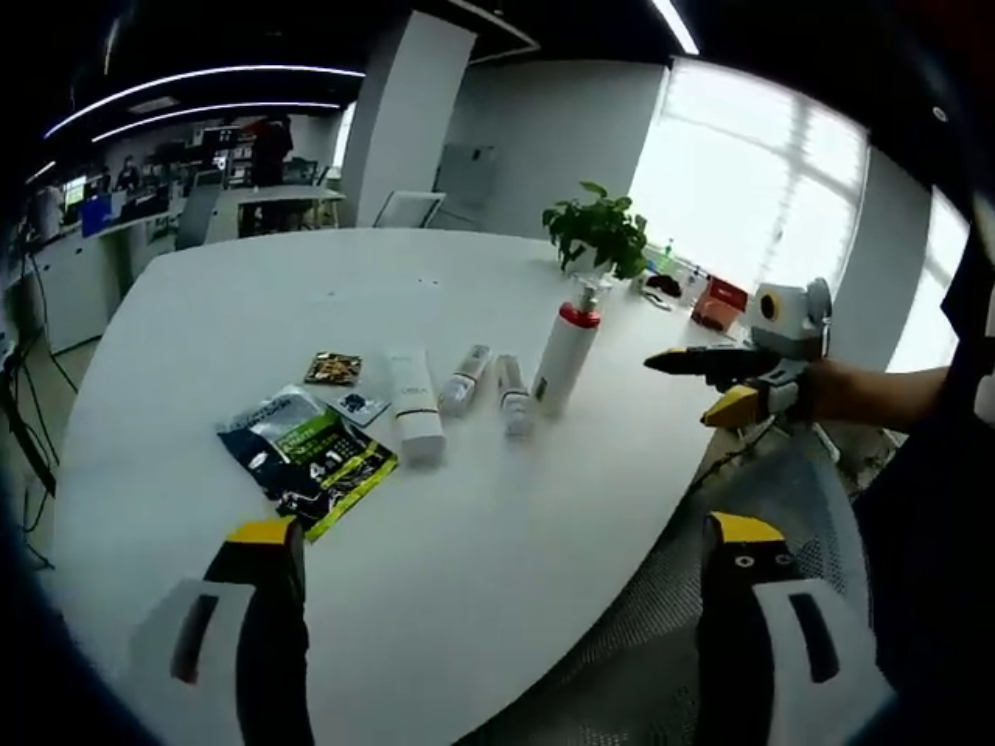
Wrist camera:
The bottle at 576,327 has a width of 4.4 centimetres.
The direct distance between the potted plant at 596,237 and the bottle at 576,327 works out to 74.1 centimetres.
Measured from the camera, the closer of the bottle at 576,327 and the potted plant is the bottle.
